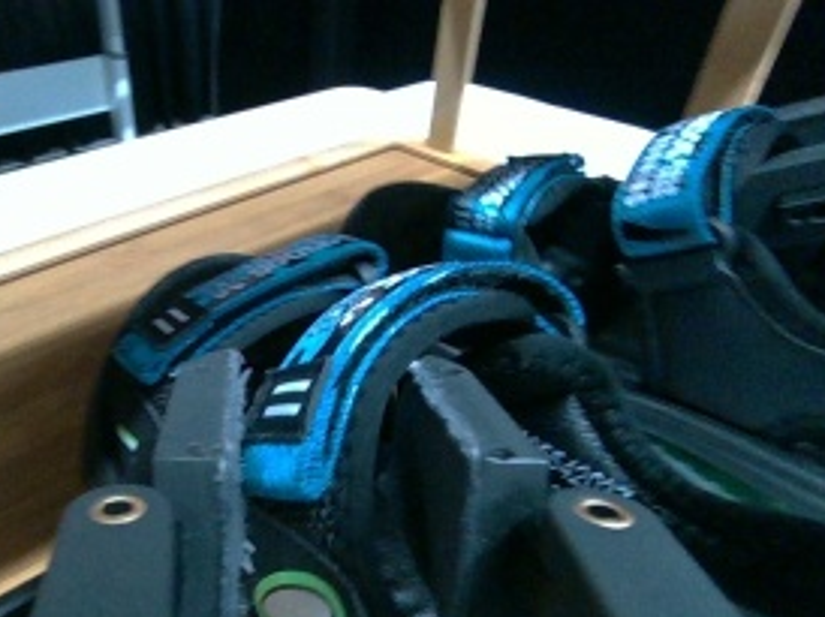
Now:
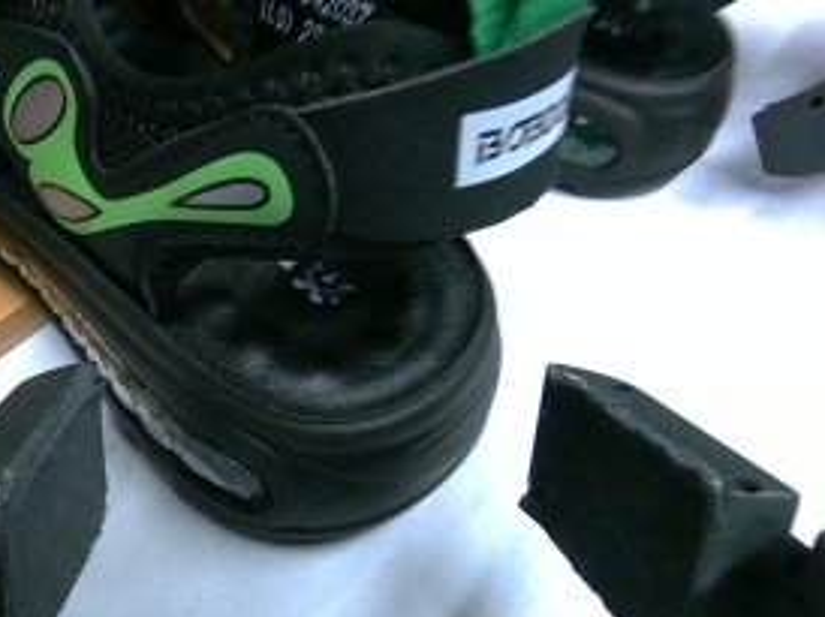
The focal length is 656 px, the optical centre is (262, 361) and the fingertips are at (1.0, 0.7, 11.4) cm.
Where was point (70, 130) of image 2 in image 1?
out of view
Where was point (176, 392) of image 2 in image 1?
out of view
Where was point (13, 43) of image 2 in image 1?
[280, 543]
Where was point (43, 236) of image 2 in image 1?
out of view
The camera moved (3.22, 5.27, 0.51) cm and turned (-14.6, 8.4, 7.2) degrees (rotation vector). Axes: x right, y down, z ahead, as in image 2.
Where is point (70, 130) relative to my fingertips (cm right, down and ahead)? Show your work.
Match in image 1: out of view, so can't triangulate
Depth by eye: about 10.7 cm
Right of the camera = (x - centre x) * depth / focal length = (70 - 262) * 10.7 / 656 = -3.1 cm
Down from the camera = (y - centre y) * depth / focal length = (130 - 361) * 10.7 / 656 = -3.8 cm
Offset = (right, down, depth) - fingertips = (-3.1, -3.8, 10.7) - (1.0, 0.7, 11.4) = (-4.1, -4.5, -0.7) cm
If I closed now, would that point be between the fingertips? no
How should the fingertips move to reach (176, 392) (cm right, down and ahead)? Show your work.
Match in image 1: out of view, so can't triangulate
Depth by eye: about 11.2 cm
Right of the camera = (x - centre x) * depth / focal length = (176 - 262) * 11.2 / 656 = -1.5 cm
Down from the camera = (y - centre y) * depth / focal length = (392 - 361) * 11.2 / 656 = 0.5 cm
Offset = (right, down, depth) - fingertips = (-1.5, 0.5, 11.2) - (1.0, 0.7, 11.4) = (-2.5, -0.2, -0.2) cm
If I closed now, would that point be between the fingertips? maybe
